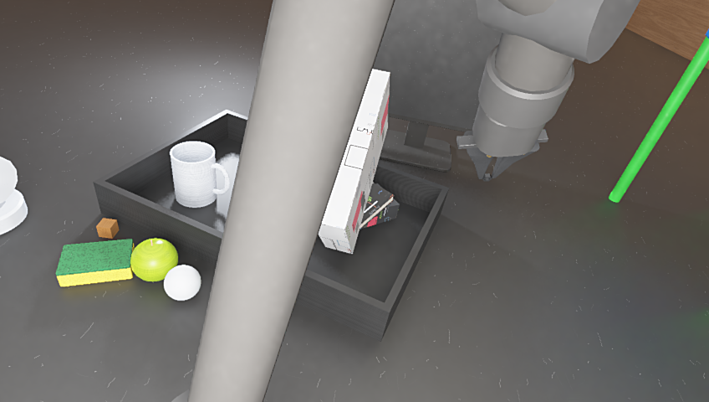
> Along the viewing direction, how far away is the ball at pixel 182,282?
68.7 cm
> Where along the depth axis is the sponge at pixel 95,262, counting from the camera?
71.7 cm
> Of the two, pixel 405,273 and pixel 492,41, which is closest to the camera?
pixel 405,273
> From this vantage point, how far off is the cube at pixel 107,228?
79.2 cm
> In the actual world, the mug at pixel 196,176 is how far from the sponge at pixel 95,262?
23.8 cm
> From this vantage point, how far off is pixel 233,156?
108.3 cm
